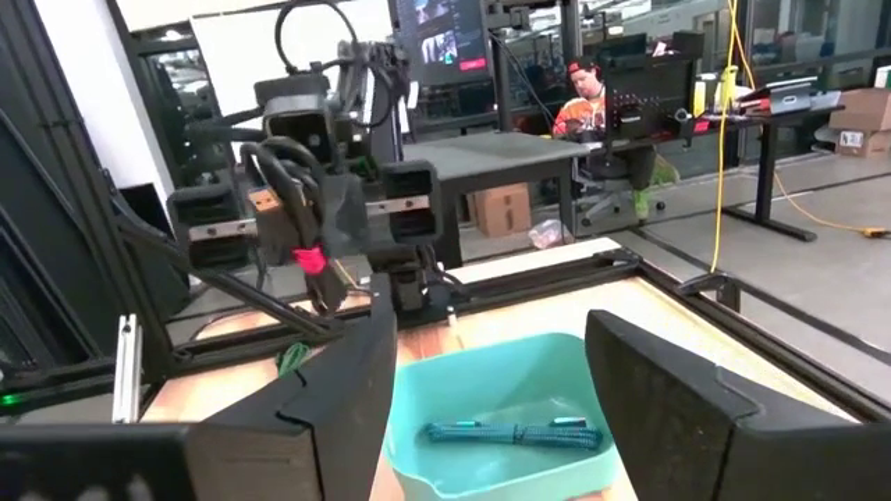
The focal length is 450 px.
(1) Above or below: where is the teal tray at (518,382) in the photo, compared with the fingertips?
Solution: Below
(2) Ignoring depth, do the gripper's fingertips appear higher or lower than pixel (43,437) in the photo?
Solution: Higher
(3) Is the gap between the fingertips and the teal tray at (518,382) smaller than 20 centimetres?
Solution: Nope
